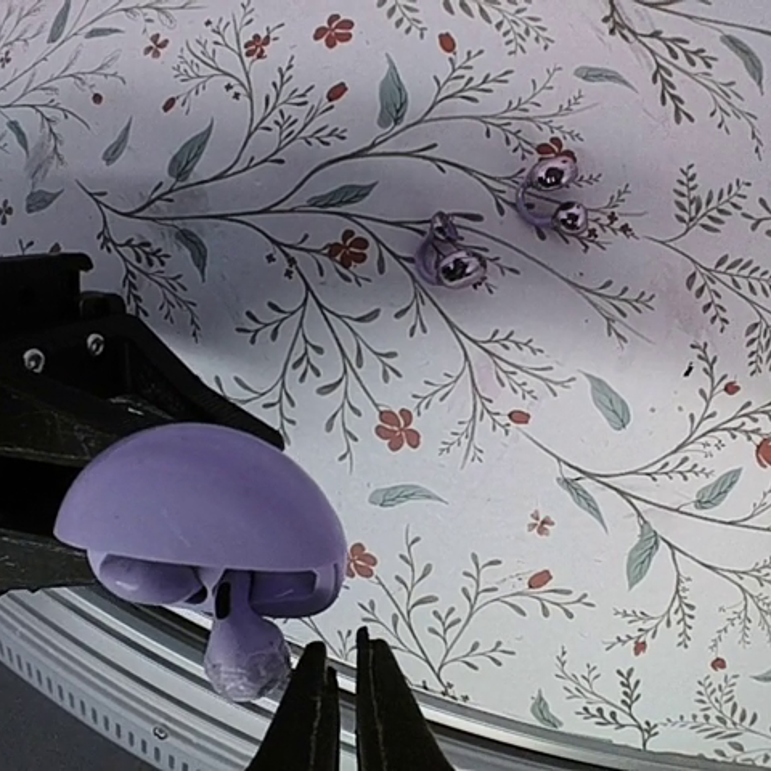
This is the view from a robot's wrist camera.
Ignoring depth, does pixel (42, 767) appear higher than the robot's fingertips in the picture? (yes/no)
No.
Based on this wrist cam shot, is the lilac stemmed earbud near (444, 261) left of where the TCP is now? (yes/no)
No
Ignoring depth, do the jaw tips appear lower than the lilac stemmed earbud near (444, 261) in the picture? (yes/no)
Yes.
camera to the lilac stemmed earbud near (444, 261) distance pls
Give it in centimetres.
It's 18.6 centimeters away.
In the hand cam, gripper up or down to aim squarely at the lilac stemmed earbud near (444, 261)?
Go up.
